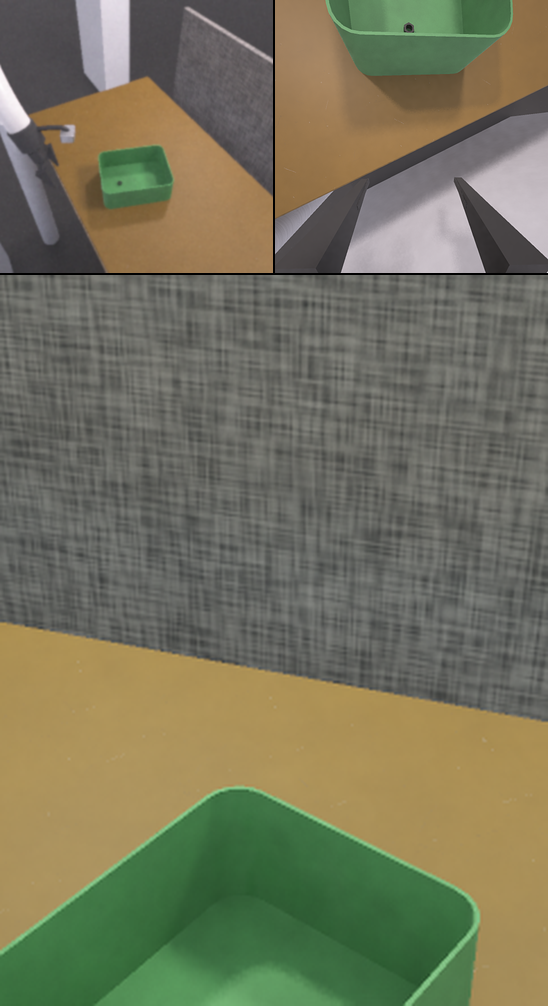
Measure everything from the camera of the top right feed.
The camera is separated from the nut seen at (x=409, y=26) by 7.0 in.
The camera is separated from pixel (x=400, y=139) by 7.4 in.
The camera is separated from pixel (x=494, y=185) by 20.2 in.
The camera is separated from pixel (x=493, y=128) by 46.1 in.
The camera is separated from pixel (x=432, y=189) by 26.2 in.
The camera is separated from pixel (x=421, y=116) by 7.6 in.
